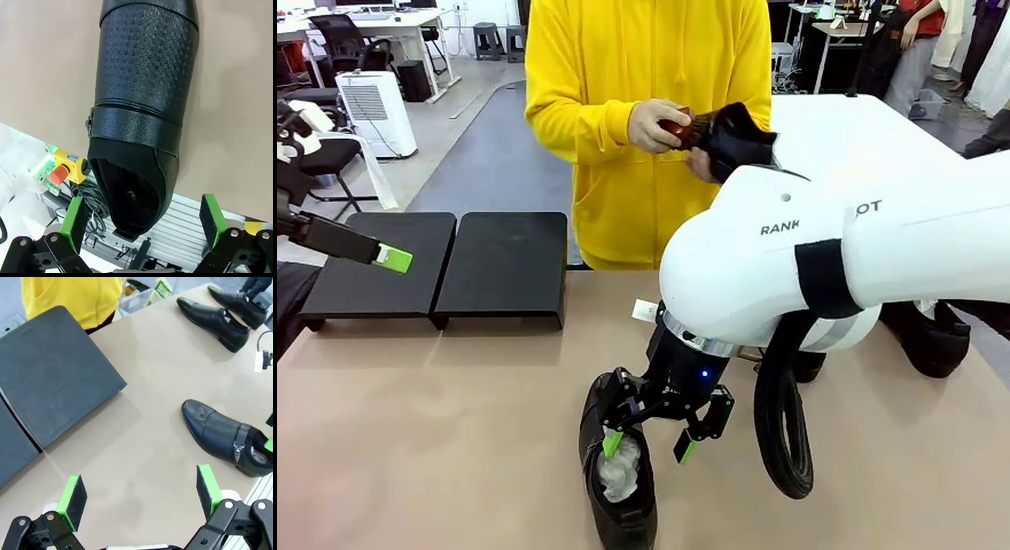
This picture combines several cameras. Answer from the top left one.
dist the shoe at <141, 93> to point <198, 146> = 11.5 centimeters
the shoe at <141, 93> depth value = 14.0 centimeters
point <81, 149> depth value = 31.1 centimeters
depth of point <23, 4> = 21.5 centimeters
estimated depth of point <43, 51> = 24.3 centimeters
